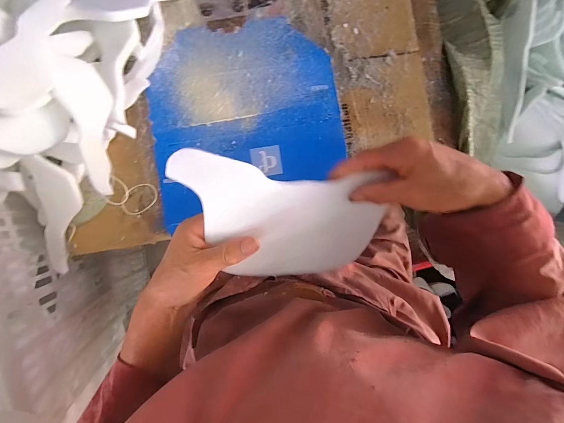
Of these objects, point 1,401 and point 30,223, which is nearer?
point 1,401

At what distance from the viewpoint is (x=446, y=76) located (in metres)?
0.501

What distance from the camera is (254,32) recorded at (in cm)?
47.6

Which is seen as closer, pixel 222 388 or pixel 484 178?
pixel 222 388

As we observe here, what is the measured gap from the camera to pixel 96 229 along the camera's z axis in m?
0.461

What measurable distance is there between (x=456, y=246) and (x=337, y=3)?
42.7 cm

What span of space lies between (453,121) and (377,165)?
298 mm

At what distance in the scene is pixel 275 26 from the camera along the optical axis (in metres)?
0.480

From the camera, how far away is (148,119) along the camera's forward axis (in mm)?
467

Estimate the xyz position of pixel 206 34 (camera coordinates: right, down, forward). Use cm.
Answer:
(-12.0, -28.1, 47.3)

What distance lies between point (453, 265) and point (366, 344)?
0.157 m

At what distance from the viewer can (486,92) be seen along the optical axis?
0.512m

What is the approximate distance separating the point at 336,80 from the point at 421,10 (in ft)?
0.648

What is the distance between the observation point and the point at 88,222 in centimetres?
46.0

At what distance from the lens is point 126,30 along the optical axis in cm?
40.4

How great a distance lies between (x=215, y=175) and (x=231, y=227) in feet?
0.179

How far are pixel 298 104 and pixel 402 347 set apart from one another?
1.215 feet

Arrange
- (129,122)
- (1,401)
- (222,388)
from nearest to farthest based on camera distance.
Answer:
(222,388)
(1,401)
(129,122)

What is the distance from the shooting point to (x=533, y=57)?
21.92 inches

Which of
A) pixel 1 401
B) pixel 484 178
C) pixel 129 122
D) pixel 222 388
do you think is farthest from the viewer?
pixel 129 122

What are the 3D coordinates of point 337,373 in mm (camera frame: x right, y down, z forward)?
(40, 118, 218)

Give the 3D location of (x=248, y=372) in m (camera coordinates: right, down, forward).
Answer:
(-0.028, 0.133, 0.246)

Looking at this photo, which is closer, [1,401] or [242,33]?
[1,401]
